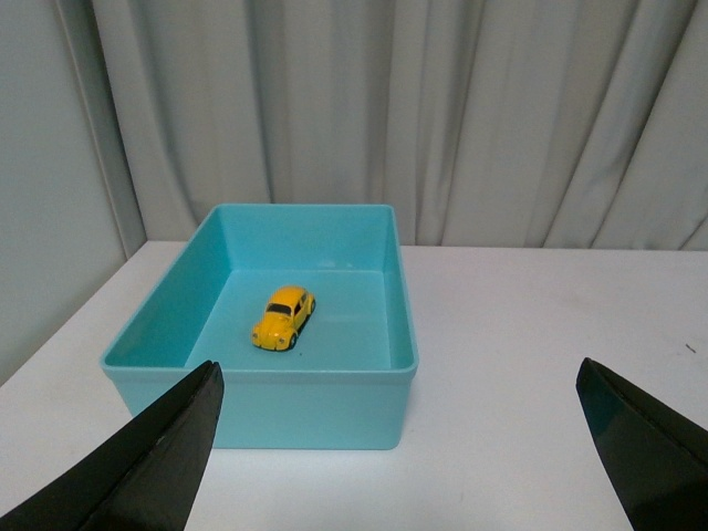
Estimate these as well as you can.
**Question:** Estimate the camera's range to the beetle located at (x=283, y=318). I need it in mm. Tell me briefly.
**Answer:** Measured from the camera, the beetle located at (x=283, y=318) is 467 mm away.

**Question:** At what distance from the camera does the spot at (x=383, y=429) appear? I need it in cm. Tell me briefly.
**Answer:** The spot at (x=383, y=429) is at a depth of 36.0 cm.

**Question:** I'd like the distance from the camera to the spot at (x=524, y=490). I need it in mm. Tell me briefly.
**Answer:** The z-distance from the camera to the spot at (x=524, y=490) is 348 mm.

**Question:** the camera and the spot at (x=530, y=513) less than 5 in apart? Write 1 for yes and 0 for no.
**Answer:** 0

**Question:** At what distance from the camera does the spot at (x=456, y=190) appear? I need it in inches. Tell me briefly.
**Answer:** The range from the camera to the spot at (x=456, y=190) is 25.0 in.

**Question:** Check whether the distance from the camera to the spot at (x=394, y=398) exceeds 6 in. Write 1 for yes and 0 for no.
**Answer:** 1

